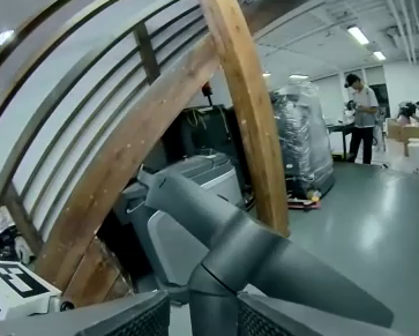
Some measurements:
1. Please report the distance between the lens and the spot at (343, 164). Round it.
Depth: 229 cm.
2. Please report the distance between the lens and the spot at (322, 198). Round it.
Depth: 152 cm.
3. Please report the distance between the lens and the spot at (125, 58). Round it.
Depth: 184 cm.
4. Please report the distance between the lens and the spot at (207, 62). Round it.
Depth: 94 cm.
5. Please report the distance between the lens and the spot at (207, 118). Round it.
Depth: 143 cm.
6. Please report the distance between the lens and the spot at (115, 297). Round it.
Depth: 69 cm.
